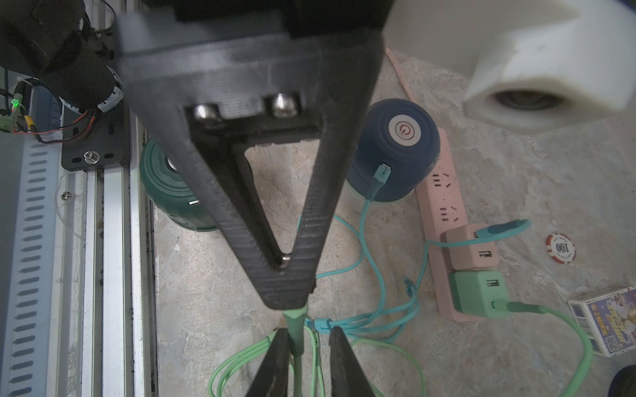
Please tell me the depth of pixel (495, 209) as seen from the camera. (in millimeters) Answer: approx. 320 millimeters
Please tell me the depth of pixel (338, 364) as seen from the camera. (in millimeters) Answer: approx. 72 millimeters
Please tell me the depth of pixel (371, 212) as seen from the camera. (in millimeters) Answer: approx. 301 millimeters
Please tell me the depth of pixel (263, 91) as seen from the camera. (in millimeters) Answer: approx. 57 millimeters
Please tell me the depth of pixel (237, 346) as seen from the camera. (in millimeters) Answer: approx. 248 millimeters
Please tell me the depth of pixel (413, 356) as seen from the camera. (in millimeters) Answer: approx. 261 millimeters
